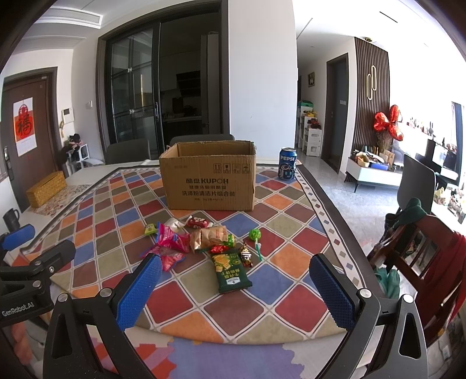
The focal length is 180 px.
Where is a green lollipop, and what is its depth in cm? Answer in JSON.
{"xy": [255, 235], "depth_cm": 35.5}
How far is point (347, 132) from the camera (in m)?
2.206
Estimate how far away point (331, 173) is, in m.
2.678
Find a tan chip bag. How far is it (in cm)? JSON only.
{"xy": [211, 235], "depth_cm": 32.6}
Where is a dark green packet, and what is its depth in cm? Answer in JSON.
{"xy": [230, 273], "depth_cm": 27.2}
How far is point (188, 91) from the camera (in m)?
3.142
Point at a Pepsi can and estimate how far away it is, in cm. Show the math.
Position in the image: (287, 168)
Edges: (286, 180), (288, 147)
Apparent span = √((288 - 286)² + (180 - 147)²) = 33 px
Real span ≈ 11.6 cm
Distance from the camera = focal length × real span / apparent span = 180 × 11.6 / 33 = 63.3 cm
